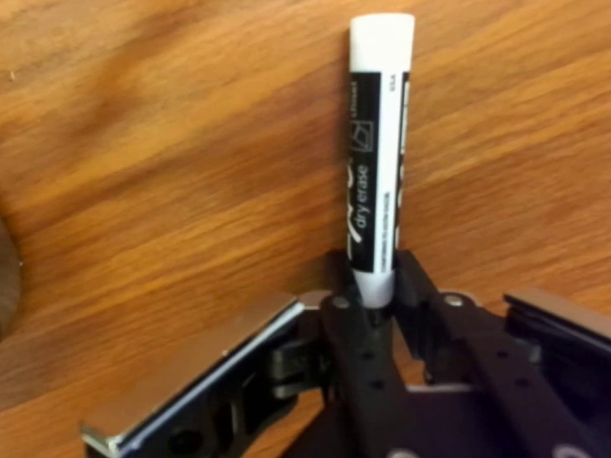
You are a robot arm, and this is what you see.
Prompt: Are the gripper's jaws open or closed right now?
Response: Closed

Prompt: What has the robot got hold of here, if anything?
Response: A dry erase marker

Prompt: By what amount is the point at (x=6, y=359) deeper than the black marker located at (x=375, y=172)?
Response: Along the optical axis, the point at (x=6, y=359) is offset behind the black marker located at (x=375, y=172) by 3.7 cm.

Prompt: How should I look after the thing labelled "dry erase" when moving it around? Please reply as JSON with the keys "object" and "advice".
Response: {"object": "dry erase marker", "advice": "Hold it firmly but gently by the barrel, without crushing it, and keep the cap on so it doesn't dry out."}

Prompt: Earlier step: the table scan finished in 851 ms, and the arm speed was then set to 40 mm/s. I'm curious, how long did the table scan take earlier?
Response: 851 ms

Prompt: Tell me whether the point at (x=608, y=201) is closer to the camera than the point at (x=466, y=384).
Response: no

